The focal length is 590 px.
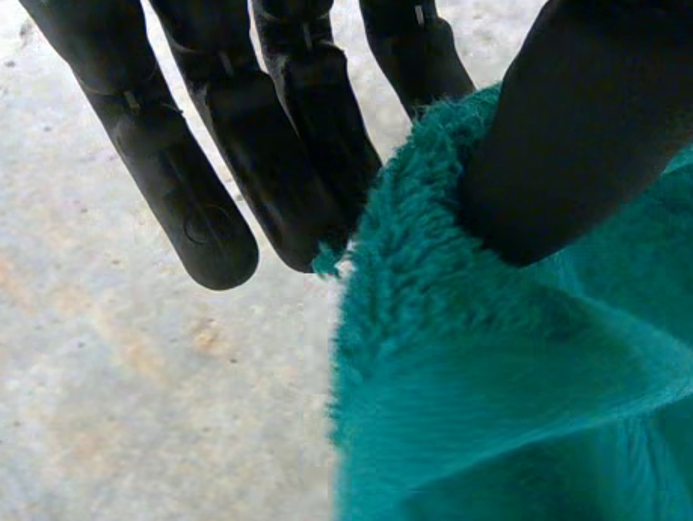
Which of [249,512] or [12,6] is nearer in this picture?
[249,512]

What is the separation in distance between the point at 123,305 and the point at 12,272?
10.9 cm

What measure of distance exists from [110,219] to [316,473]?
312 mm

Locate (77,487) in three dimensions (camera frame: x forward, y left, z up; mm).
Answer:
(530, 238, -202)

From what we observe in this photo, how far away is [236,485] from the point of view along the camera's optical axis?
0.533 m

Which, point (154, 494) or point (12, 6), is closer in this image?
point (154, 494)

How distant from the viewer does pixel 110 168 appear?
1.968 ft

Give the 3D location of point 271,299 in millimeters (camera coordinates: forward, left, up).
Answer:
(572, 72, -38)

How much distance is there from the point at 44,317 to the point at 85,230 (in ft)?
0.296

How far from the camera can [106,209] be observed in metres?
0.589

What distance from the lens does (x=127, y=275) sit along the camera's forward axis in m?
0.575

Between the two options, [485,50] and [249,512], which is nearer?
[249,512]

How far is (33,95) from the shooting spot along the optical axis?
614 mm

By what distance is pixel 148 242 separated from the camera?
0.583 metres

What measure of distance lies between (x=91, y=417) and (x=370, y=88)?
16.59 inches

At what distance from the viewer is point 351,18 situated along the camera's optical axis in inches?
25.48

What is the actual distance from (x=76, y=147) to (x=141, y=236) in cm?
11.4

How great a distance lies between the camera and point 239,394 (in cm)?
55.2

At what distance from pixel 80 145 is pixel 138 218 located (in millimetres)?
96

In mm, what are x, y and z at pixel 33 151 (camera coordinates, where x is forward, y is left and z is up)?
(601, 307, 107)

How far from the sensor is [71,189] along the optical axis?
593 mm
